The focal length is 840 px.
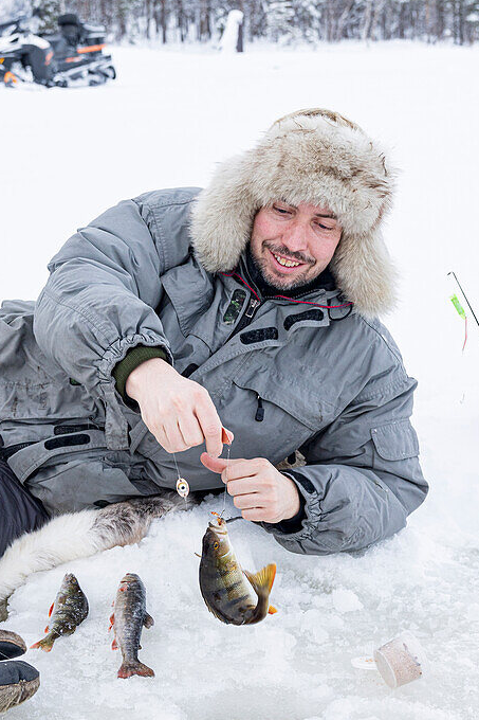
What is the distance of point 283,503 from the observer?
8.66ft

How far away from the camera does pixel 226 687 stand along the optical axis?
2.36 m

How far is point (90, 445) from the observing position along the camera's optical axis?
10.1ft

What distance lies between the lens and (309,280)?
303 cm

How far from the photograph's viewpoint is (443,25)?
56.3 meters

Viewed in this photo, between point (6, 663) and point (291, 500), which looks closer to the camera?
point (6, 663)

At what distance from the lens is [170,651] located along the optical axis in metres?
2.50

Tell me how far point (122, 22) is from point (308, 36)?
34.1 feet

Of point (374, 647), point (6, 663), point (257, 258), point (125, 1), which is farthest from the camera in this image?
point (125, 1)

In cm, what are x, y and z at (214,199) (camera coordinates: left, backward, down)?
(9, -307, -59)

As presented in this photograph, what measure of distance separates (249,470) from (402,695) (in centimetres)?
75

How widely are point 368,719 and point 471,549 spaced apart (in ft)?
3.78

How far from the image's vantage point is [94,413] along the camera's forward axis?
120 inches

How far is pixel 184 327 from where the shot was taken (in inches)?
120

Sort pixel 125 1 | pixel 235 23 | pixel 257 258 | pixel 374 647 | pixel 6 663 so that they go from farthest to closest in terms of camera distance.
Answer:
1. pixel 125 1
2. pixel 235 23
3. pixel 257 258
4. pixel 374 647
5. pixel 6 663

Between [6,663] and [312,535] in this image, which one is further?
[312,535]

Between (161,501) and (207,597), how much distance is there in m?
0.82

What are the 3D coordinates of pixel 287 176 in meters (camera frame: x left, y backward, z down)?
(-0.17, -2.93, -0.64)

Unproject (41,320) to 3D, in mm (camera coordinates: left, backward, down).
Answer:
(657, -2749, -132)

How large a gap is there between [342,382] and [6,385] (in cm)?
123

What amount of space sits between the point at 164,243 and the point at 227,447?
2.66 ft

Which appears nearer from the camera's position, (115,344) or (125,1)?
(115,344)

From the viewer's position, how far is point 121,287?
8.89 ft
